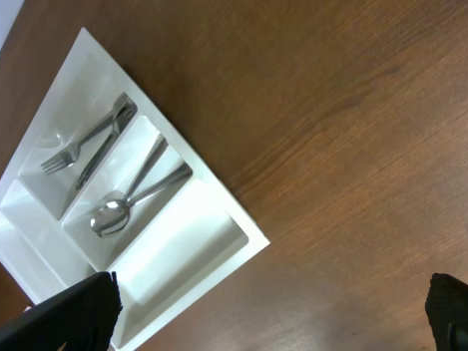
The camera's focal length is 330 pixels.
Q1. Side of the spoon seen at [109, 220] with respect to the end effector: left or right? Answer in a sentence.
A1. From the hand's current position, the spoon seen at [109, 220] is to the left.

Q2. How much reach is still needed along the approach axis to get level with the spoon seen at [109, 220]? Measure in cm. Answer in a sentence.
A2. Measured along the approach axis, the fingertips are short of the spoon seen at [109, 220] by 32.5 cm.

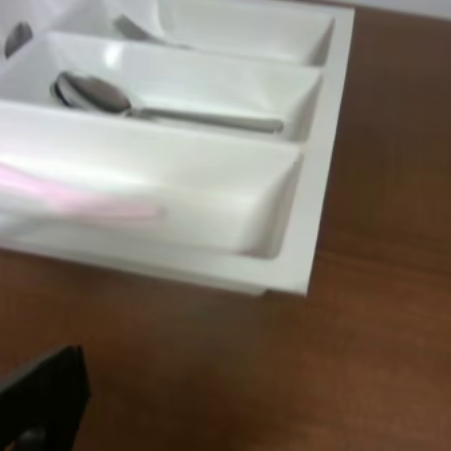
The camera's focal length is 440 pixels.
Q3. Side of the spoon seen at [83, 91] with respect to the end effector: left or right? Answer in a sentence.
A3. From the hand's current position, the spoon seen at [83, 91] is to the left.

Q4. How much reach is still needed along the approach axis to get level with the spoon seen at [83, 91]? Measure in cm. Answer in a sentence.
A4. Measured along the approach axis, the fingertips are short of the spoon seen at [83, 91] by 28.5 cm.

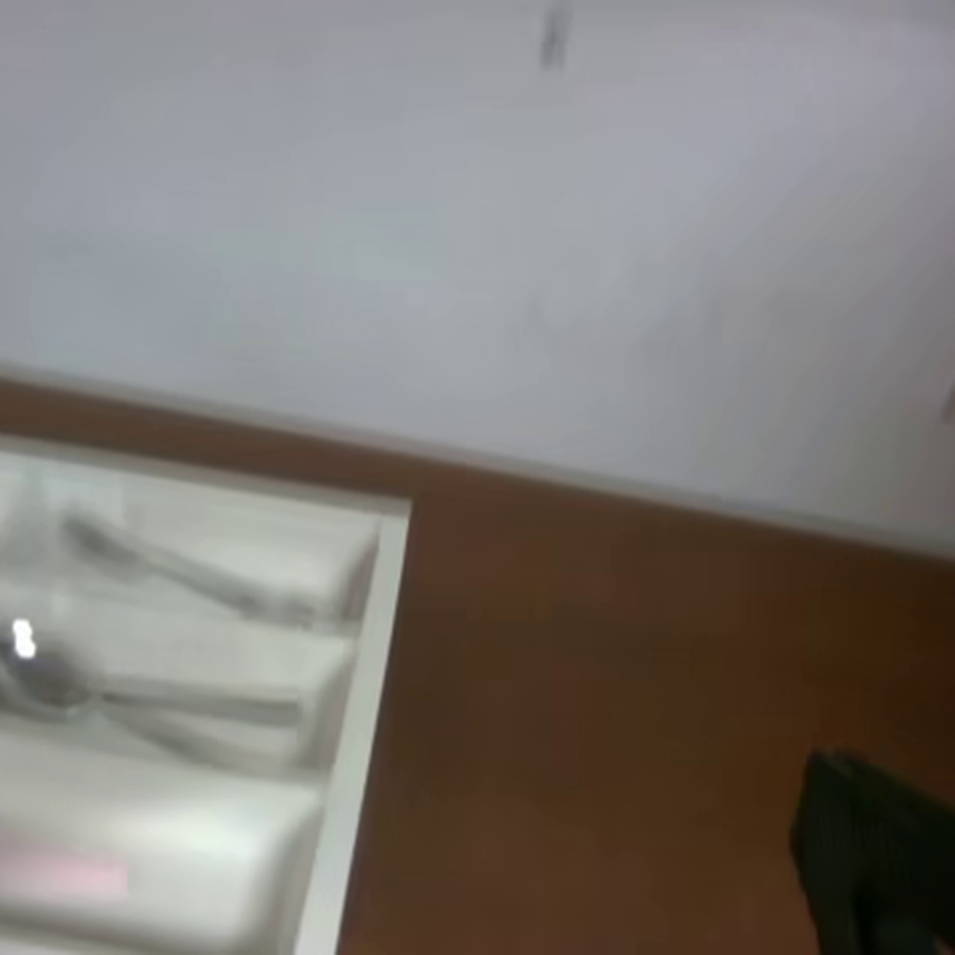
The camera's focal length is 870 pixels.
Q5. Side of the spoon seen at [43, 685] with respect to the end effector: left or right? Answer in a sentence.
A5. From the hand's current position, the spoon seen at [43, 685] is to the left.

Q6. How much reach is still needed along the approach axis to get level with the spoon seen at [43, 685]? Measure in cm. Answer in a sentence.
A6. Measured along the approach axis, the fingertips are short of the spoon seen at [43, 685] by 32.3 cm.

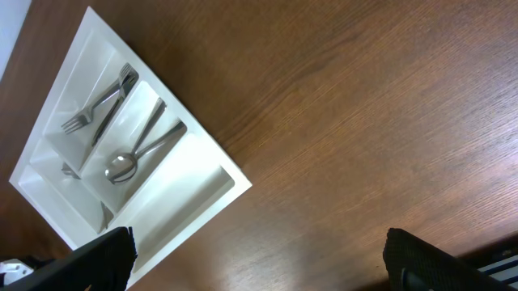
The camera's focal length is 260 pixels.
Q7. Side of the spoon seen at [121, 170] with respect to the end effector: left or right? Answer in a sentence.
A7. From the hand's current position, the spoon seen at [121, 170] is to the left.

Q8. How much reach is still needed along the approach axis to get level with the spoon seen at [121, 170]? Measure in cm. Answer in a sentence.
A8. Measured along the approach axis, the fingertips are short of the spoon seen at [121, 170] by 33.0 cm.

